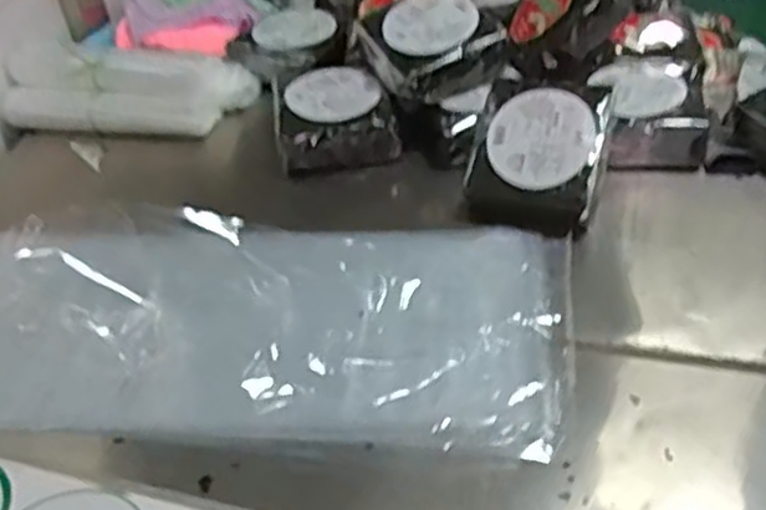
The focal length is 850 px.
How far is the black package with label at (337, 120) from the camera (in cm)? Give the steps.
Edge pixels: (273, 124), (399, 124)
True size ≈ 20.9 cm
Apparent size = 399 - 273 = 126 px
Depth = focal length * true size / apparent size = 850 * 20.9 / 126 = 141.0 cm
